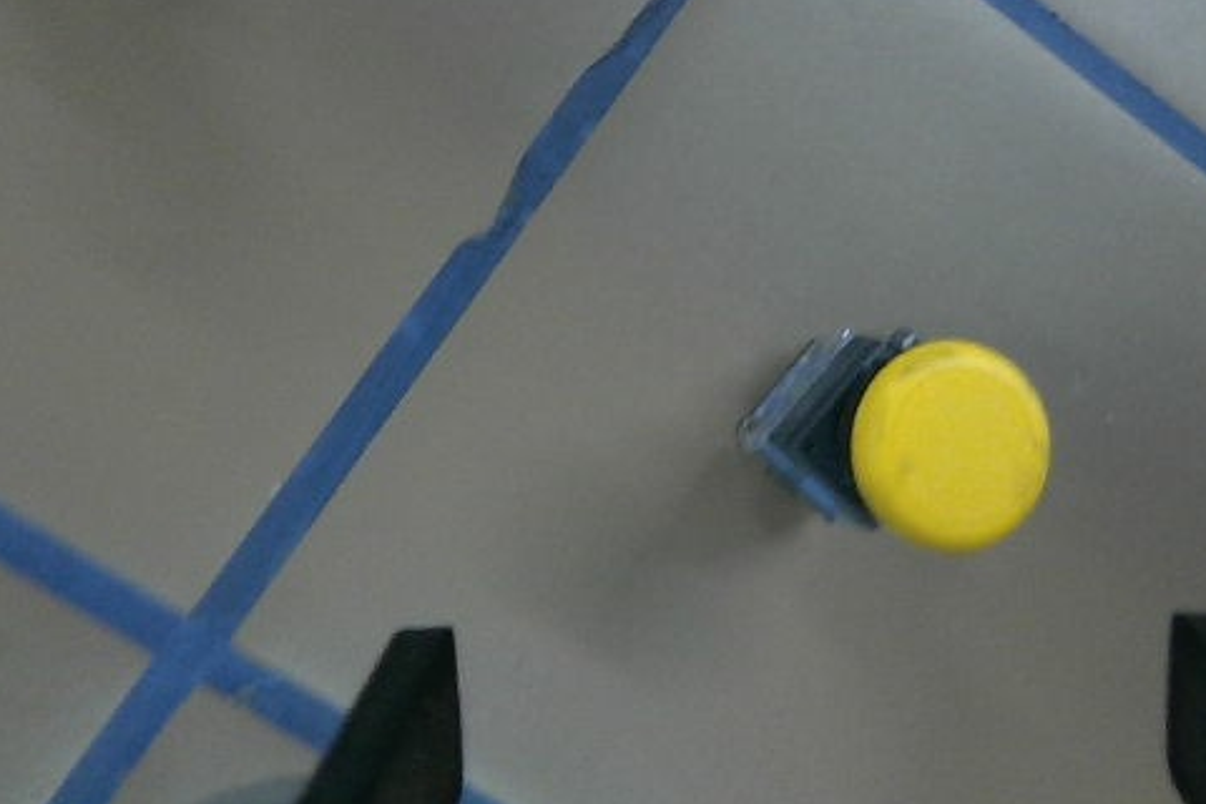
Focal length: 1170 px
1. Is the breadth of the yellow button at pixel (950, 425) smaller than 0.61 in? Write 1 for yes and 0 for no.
0
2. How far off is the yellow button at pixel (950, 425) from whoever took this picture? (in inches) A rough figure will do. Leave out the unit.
8
